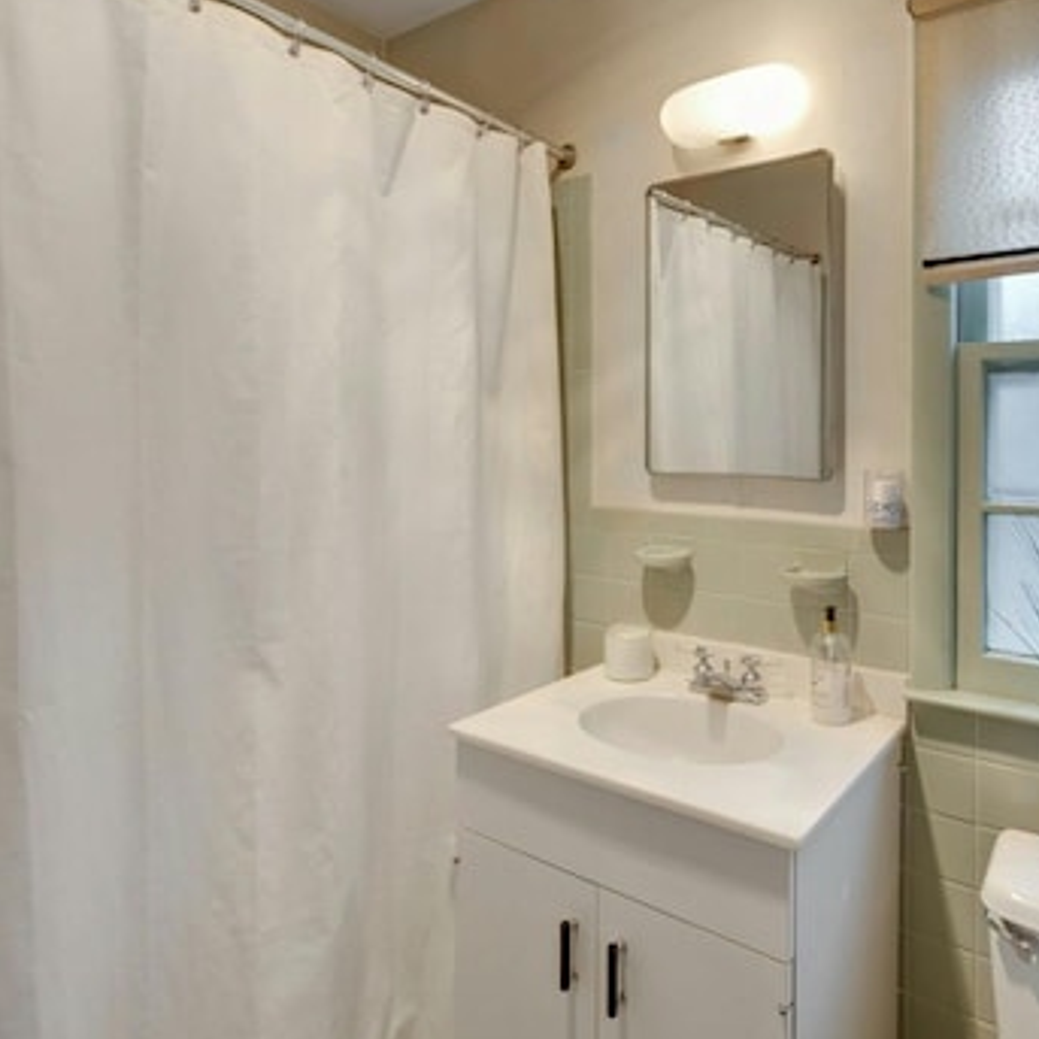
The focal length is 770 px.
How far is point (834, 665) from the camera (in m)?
1.367
